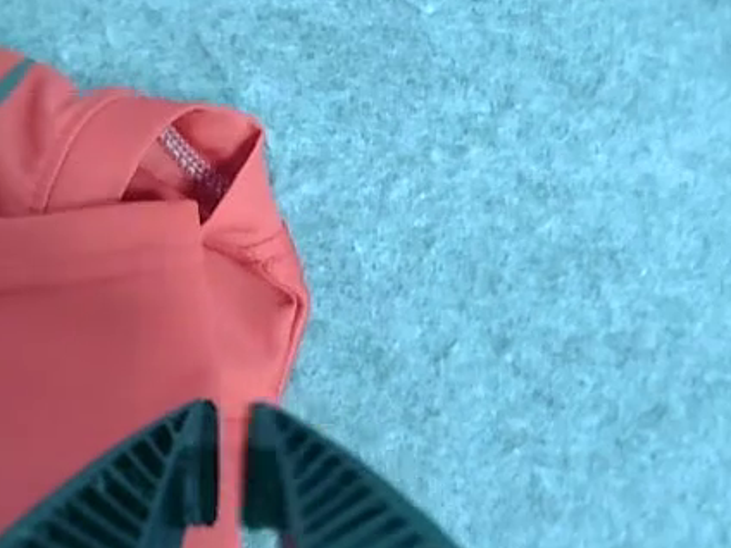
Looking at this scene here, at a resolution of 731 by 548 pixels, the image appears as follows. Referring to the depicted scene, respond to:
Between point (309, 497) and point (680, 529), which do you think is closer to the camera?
point (309, 497)

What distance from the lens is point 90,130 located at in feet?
0.629

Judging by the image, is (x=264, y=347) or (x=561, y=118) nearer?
(x=264, y=347)

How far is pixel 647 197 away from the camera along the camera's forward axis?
248 millimetres

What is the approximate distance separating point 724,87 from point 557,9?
0.058m

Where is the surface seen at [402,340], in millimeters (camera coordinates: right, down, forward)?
(11, 19, 227)

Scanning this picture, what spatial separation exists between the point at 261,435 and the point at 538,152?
158mm

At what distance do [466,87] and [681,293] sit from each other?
0.089 metres

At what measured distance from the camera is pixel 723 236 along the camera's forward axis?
248mm

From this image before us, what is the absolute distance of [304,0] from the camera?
0.248 m

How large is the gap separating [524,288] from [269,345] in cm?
7.9

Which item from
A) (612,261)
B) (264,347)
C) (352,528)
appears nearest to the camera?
(352,528)

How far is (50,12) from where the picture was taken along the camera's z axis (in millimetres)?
235

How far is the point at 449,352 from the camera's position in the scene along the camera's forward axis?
0.228 m

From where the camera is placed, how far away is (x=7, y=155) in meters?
0.188

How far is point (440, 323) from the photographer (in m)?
0.230

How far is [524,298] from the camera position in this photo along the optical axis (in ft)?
0.772

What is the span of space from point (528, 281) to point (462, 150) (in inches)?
1.75

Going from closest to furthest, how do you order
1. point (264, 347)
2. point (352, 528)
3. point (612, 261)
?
point (352, 528) → point (264, 347) → point (612, 261)

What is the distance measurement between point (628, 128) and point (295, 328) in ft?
0.402

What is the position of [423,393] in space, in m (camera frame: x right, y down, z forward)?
(0.016, 0.034, 0.224)

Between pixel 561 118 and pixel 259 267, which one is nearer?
pixel 259 267

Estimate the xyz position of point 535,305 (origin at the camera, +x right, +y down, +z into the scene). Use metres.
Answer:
(0.049, 0.009, 0.235)
